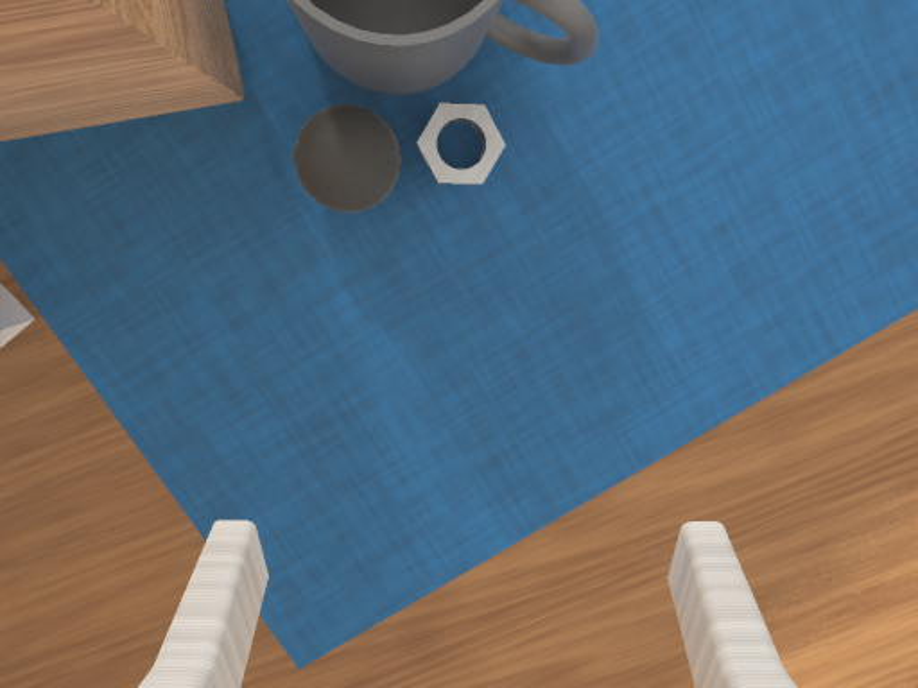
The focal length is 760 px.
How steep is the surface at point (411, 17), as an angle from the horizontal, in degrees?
0
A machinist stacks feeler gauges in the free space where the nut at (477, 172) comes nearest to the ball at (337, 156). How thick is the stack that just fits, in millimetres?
8
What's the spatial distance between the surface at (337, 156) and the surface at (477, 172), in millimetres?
62
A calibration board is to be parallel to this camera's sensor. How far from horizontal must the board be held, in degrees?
12
